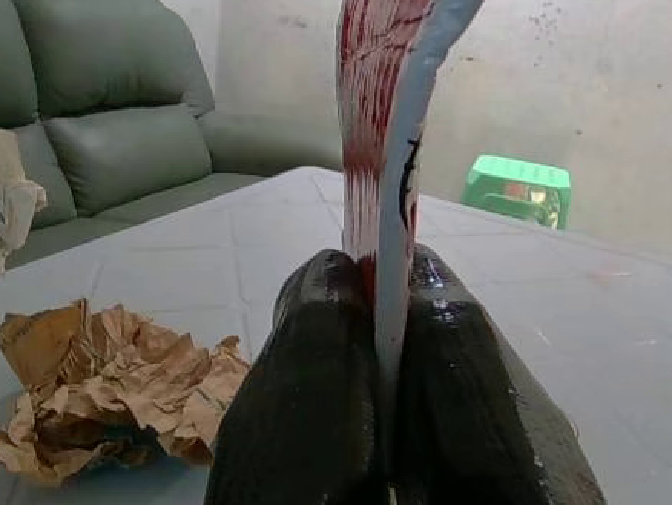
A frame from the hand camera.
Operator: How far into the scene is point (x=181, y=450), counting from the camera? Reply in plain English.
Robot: Close to 276 mm.
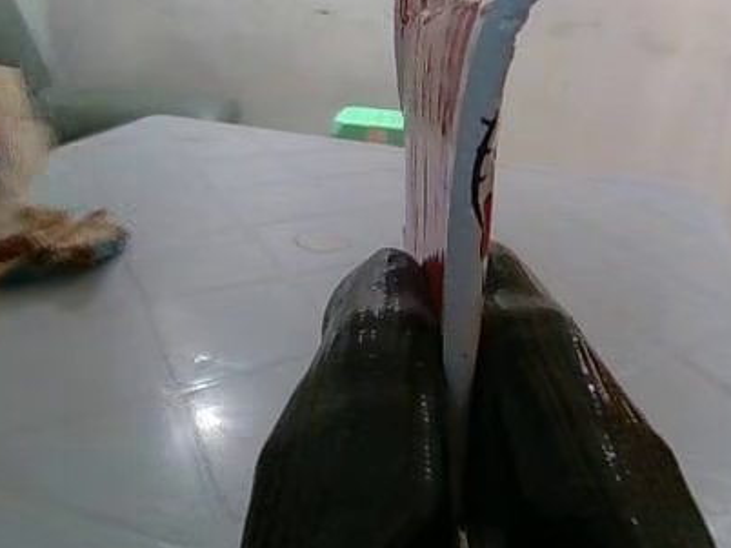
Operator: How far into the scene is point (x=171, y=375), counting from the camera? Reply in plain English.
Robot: Close to 425 mm.
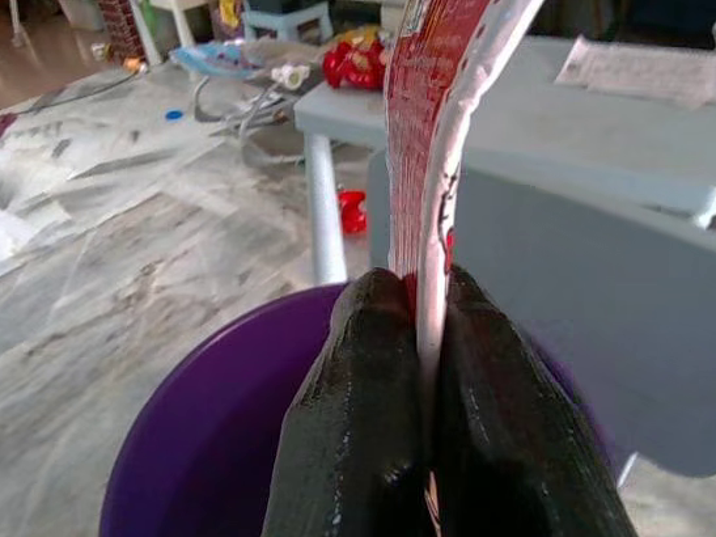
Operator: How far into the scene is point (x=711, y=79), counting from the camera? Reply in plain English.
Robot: Close to 949 mm.
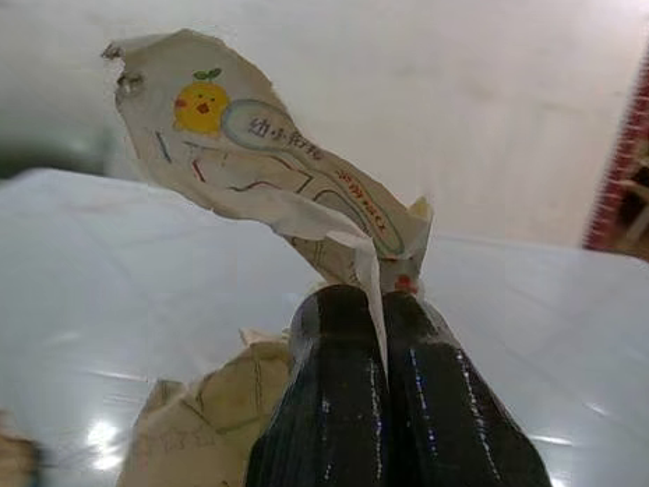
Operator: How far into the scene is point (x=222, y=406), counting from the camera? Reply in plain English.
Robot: Close to 115 mm.
